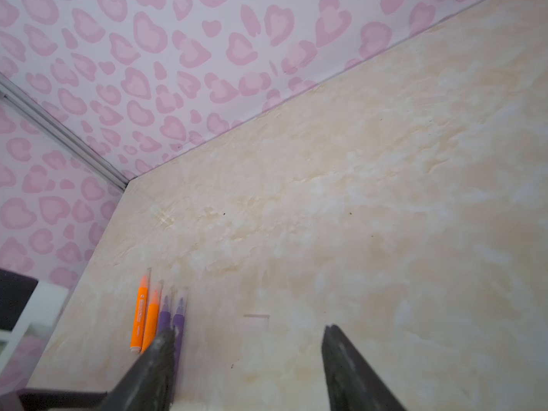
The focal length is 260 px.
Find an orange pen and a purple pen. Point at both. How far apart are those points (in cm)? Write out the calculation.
Orange pen: at (140, 315), depth ≈ 40.9 cm
Purple pen: at (178, 320), depth ≈ 36.1 cm
Offset in the image plane ≈ 7.5 cm
Depth offset = 40.9 − 36.1 = 4.8 cm
Total distance = √(offset in the image plane² + depth offset²) = √(7.5² + 4.8²) = 8.9 cm
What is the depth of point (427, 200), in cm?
27.8
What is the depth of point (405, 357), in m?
0.215
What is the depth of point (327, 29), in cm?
49.1
